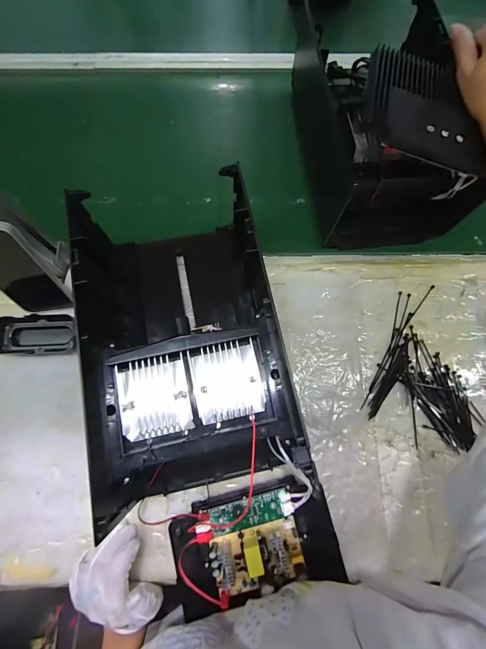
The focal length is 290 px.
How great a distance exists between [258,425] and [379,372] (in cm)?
20.8

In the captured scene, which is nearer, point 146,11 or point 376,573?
point 376,573

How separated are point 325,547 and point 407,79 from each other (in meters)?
0.55

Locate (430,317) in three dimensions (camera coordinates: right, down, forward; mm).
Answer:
(272, -10, 426)

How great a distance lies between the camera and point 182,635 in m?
0.27

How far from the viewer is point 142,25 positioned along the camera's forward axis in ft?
2.77

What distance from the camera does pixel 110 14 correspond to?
0.80 meters

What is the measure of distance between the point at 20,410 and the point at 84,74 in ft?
1.89

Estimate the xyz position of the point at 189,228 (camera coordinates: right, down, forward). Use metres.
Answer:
(-0.086, -0.153, 0.468)

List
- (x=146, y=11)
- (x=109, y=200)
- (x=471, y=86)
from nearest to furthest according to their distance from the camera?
(x=471, y=86), (x=109, y=200), (x=146, y=11)

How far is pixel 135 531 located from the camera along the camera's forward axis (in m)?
0.35

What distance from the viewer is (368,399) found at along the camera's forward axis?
0.40 metres

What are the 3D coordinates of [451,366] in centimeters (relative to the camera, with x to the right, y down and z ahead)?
(28.9, 5.8, 40.7)

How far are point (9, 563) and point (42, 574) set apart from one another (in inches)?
1.54

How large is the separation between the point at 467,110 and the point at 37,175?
2.096 ft

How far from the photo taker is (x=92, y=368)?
29.2cm

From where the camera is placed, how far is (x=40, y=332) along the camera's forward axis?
1.470 ft

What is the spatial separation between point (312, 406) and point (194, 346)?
0.20m

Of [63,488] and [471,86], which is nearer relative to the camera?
[471,86]

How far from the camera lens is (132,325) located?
1.345 ft

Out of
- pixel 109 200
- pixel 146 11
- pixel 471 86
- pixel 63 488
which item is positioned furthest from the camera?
pixel 146 11

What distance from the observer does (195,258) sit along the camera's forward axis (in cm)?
44.5
